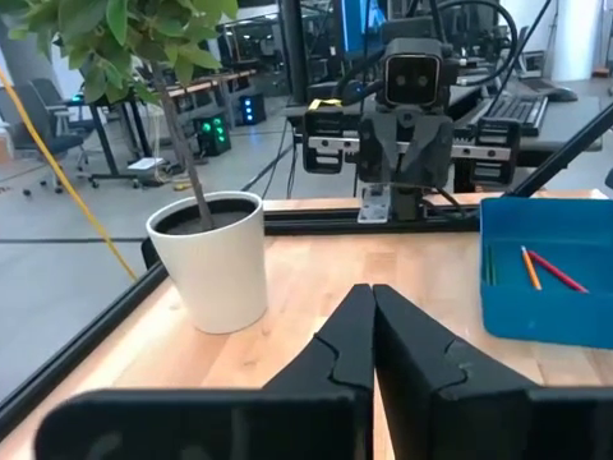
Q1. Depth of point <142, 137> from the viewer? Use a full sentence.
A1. The depth of point <142, 137> is 4.60 m.

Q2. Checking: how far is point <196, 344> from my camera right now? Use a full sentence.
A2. In camera coordinates, point <196, 344> has a depth of 0.49 m.

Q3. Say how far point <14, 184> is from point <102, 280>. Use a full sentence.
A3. As the crow flies, point <14, 184> to point <102, 280> is 2.97 m.

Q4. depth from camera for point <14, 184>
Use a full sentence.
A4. Along the camera's viewing axis, point <14, 184> is 4.67 m out.

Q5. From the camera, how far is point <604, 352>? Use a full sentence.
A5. The camera sees point <604, 352> at a depth of 0.38 m.

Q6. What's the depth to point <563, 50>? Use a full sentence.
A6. In camera coordinates, point <563, 50> has a depth of 4.49 m.

